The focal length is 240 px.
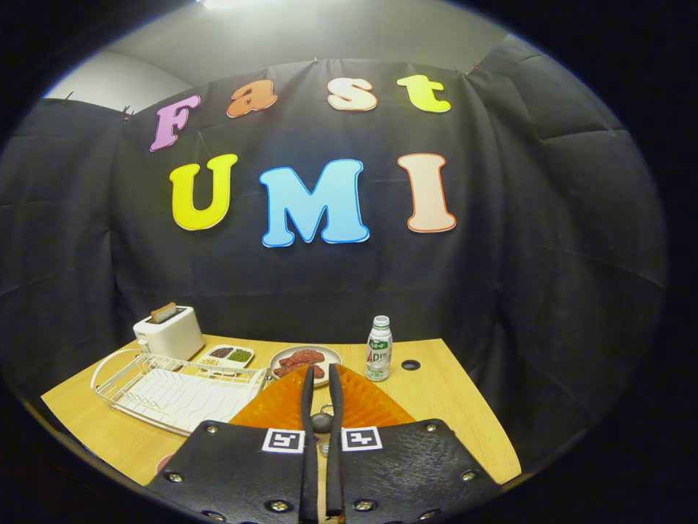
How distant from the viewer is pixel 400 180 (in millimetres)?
700

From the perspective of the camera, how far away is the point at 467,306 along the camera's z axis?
0.75 m

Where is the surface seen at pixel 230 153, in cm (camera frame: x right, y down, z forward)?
(-40.7, -45.2, 68.7)

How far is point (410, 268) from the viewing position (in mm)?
734

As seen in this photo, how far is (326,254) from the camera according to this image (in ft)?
2.40

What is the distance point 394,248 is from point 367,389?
64.7 centimetres

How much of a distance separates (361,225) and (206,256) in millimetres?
545

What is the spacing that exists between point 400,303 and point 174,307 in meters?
0.73

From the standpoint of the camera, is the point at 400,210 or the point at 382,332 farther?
the point at 400,210

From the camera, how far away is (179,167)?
0.68m

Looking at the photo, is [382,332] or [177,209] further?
[177,209]

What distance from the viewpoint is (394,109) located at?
66.9 cm

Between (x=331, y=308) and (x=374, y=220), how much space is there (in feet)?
1.13

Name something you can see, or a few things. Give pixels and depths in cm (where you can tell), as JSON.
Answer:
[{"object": "drink bottle", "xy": [379, 349], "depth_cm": 50.0}, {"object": "orange ribbed basket", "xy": [281, 405], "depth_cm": 8.5}, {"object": "white toaster", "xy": [170, 334], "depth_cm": 49.4}, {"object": "small grey metal spoon", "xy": [322, 420]}, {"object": "white wire dish rack", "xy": [176, 393]}]

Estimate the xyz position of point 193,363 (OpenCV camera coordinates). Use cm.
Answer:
(-39.2, 29.8, 46.2)

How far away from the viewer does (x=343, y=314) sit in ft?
2.48

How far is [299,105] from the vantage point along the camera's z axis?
66.7 centimetres
